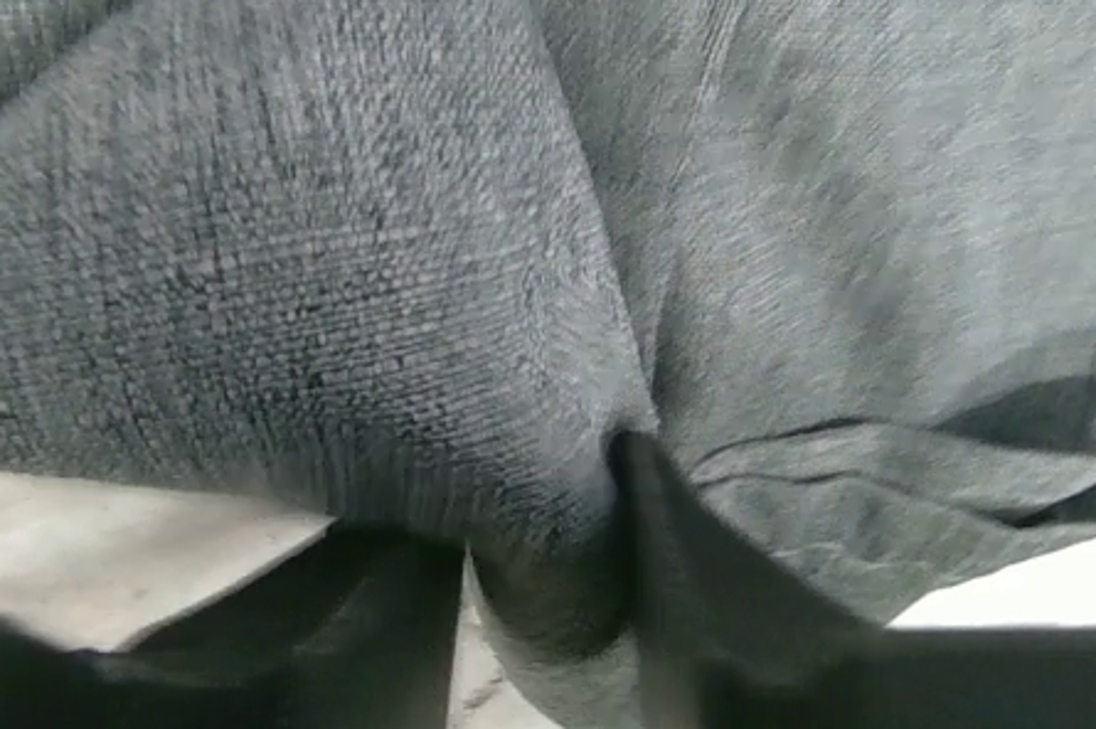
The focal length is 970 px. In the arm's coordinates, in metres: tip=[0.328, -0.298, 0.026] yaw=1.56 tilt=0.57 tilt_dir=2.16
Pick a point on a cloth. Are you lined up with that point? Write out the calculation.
Cloth: pixel (791, 104)
Spot straight below the gripper: (546, 453)
Offset right in the picture ~ 0.047 m
Offset up in the picture ~ 0.047 m
Picture right, in the arm's axes = (cos(yaw), sin(yaw)) = (cos(1.56), sin(1.56)) = (0.011, 1.000)
Picture up, in the arm's axes = (-sin(yaw), cos(yaw)) = (-1.000, 0.011)
Move = offset right * picture right + offset up * picture up = 0.047 * (0.011, 1.000) + 0.047 * (-1.000, 0.011) = (-0.046, 0.048) m
Goal = tip + move = (0.328, -0.298) + (-0.046, 0.048) = (0.282, -0.250) m
Distance to move = sqrt((-0.046)**2 + 0.048**2) = 0.066 m
Lined up (within 0.02 m)? 0.066 >= 0.02, so no
